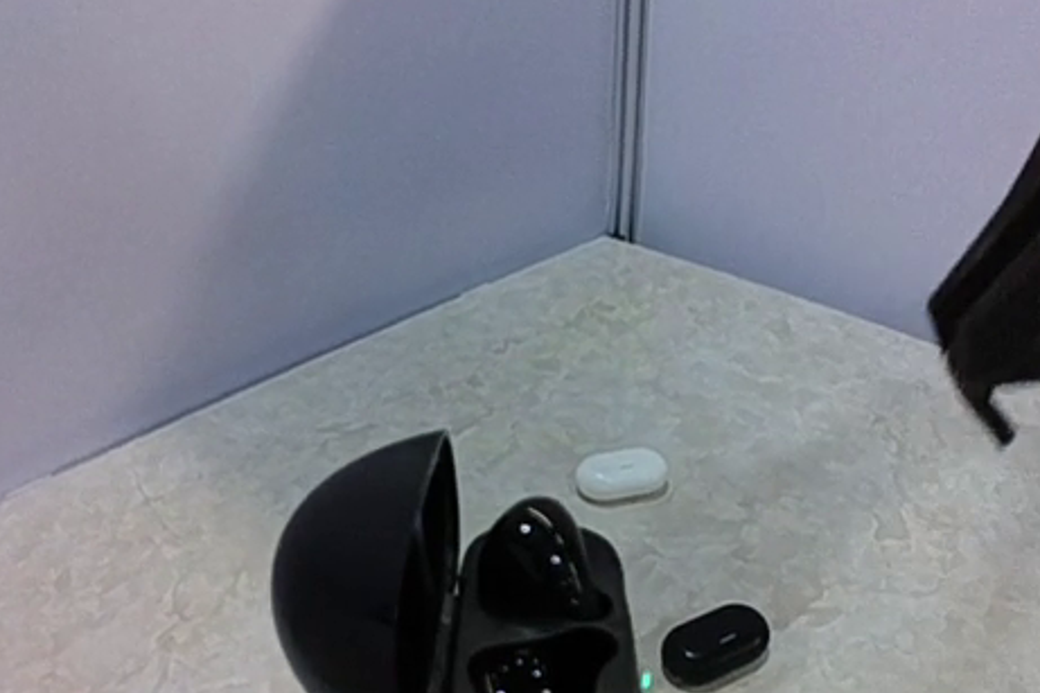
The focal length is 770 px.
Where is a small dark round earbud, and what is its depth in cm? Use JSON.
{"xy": [533, 567], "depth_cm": 8.5}
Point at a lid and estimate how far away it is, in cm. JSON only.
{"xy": [364, 574], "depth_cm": 8.2}
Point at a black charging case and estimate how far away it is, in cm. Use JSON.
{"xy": [718, 646], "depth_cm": 39.3}
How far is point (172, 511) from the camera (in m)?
0.51
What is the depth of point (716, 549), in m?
0.49
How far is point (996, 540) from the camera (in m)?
0.48
